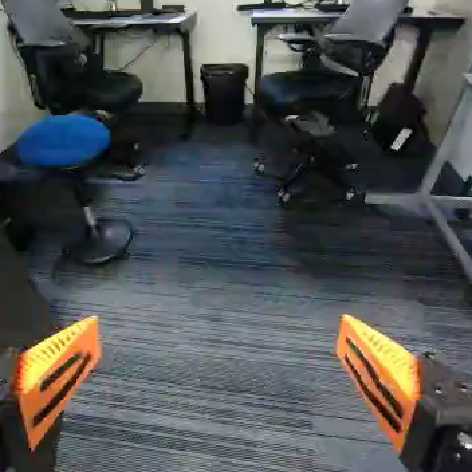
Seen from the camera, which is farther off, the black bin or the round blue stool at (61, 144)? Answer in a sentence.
The black bin is the more distant one.
